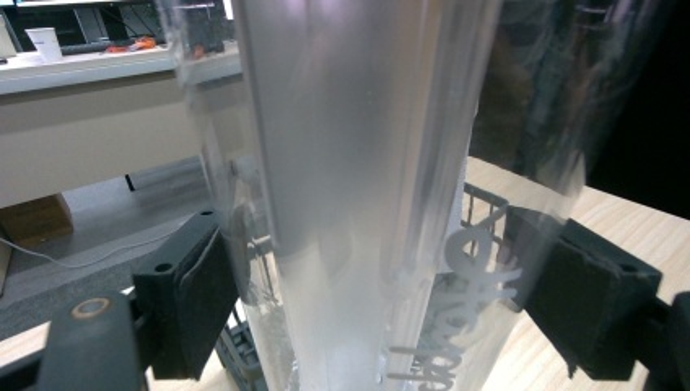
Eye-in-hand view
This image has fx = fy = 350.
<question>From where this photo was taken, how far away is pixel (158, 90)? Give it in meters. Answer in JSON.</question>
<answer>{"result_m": 1.333}</answer>
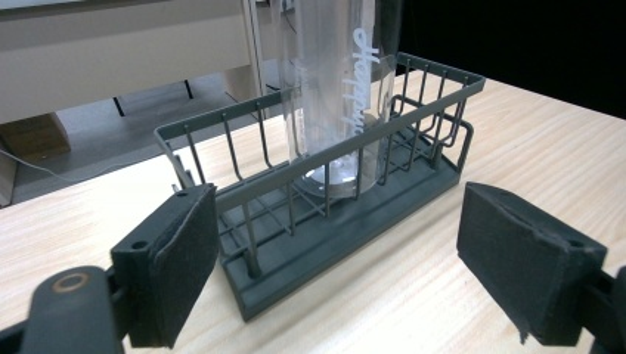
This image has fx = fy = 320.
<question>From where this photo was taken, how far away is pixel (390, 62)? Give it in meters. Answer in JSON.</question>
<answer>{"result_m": 0.193}</answer>
